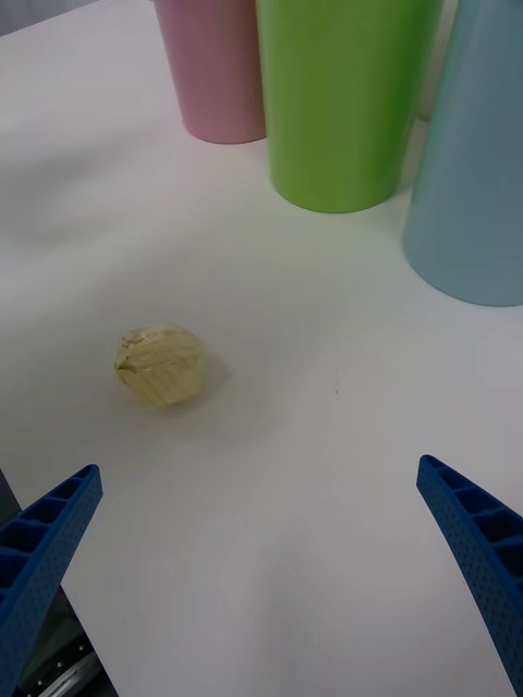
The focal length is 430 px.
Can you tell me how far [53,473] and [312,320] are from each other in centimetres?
24.3

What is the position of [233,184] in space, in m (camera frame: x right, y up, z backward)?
(-0.027, 0.194, -0.495)

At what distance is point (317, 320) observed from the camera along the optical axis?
0.381 meters

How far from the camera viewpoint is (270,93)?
1.288ft

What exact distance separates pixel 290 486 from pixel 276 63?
13.60 inches

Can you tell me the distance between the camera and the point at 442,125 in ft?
0.983

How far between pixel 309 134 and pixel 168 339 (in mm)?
235

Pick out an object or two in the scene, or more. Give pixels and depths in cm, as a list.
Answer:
- wad (158, 364): 30.3 cm

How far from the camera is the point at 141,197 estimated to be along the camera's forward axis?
1.622ft

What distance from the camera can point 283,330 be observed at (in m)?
0.378

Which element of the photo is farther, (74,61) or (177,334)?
(74,61)

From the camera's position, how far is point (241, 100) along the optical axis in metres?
0.496

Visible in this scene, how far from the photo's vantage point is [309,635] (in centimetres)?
25.6

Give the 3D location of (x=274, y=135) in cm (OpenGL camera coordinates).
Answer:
(1.7, 21.6, -42.5)

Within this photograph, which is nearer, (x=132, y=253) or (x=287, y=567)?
(x=287, y=567)

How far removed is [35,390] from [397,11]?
0.405m

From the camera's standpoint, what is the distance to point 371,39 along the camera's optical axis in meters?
0.316

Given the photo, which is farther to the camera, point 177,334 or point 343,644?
point 177,334
